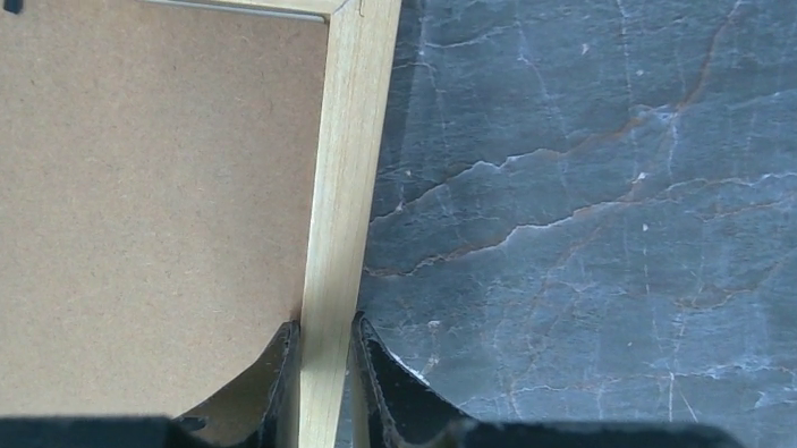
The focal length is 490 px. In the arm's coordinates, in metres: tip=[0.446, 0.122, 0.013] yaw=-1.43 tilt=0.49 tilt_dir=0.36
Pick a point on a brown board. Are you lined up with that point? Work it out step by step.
Brown board: pixel (87, 130)
Where the gripper would land: (327, 322)
Gap right in the picture ≈ -0.069 m
Gap up in the picture ≈ 0.057 m
Picture right, in the arm's axes = (cos(yaw), sin(yaw)) = (cos(-1.43), sin(-1.43)) = (0.140, -0.990)
Picture up, in the arm's axes = (-sin(yaw), cos(yaw)) = (0.990, 0.140)
Move = gap right × picture right + gap up × picture up = -0.069 × (0.140, -0.990) + 0.057 × (0.990, 0.140) = (0.047, 0.076) m
Goal = tip + move = (0.446, 0.122) + (0.047, 0.076) = (0.493, 0.198) m
Distance to move = √(0.047² + 0.076²) = 0.089 m
Lined up (within 0.02 m)? 0.089 ≥ 0.02, so no
